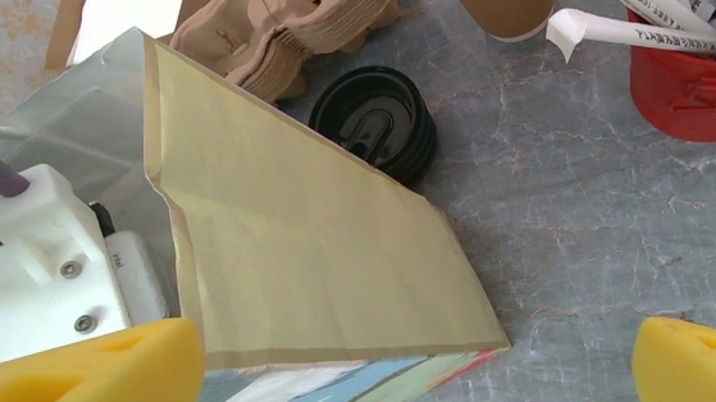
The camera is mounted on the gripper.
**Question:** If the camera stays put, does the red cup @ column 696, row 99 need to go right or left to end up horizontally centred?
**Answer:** left

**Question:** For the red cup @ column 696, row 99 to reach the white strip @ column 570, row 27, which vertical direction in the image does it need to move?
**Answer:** up

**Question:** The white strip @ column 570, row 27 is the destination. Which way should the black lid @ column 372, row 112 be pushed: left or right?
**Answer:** right

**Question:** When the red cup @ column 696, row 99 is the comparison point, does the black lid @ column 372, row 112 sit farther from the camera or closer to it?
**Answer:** farther

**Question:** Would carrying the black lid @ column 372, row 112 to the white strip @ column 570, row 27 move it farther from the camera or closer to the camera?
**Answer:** closer

